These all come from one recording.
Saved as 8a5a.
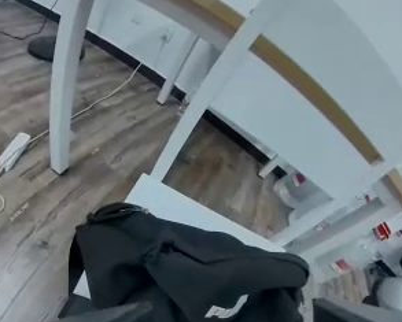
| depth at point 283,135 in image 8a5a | 33.1 cm |
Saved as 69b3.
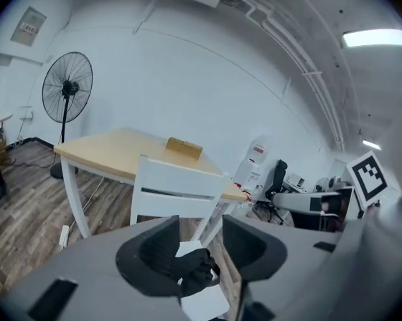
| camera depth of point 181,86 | 125.3 cm |
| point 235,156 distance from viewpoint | 173.7 cm |
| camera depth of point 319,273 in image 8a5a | 107.6 cm |
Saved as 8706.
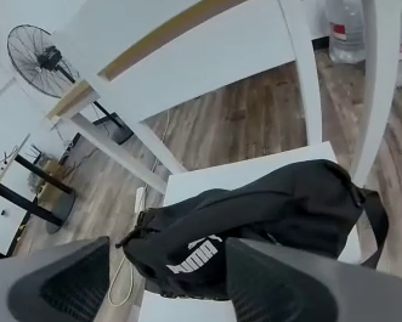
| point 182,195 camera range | 45.0 cm |
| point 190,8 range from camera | 20.3 cm |
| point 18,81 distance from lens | 188.8 cm |
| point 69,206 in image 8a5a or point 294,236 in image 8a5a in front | point 294,236 in image 8a5a |
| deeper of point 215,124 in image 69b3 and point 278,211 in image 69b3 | point 278,211 in image 69b3 |
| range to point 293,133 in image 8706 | 92.6 cm |
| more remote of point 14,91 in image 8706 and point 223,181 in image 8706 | point 14,91 in image 8706 |
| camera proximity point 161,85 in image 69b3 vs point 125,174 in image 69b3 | point 125,174 in image 69b3 |
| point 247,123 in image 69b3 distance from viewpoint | 159.7 cm |
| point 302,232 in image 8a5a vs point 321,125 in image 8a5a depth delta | 12.3 cm |
